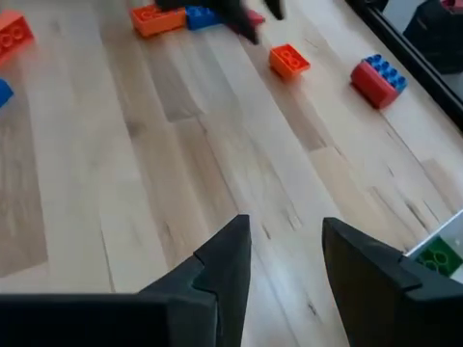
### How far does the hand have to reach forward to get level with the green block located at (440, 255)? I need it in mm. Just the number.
145

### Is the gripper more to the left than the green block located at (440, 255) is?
yes

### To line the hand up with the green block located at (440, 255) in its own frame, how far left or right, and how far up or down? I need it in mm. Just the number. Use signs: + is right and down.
[154, 113]

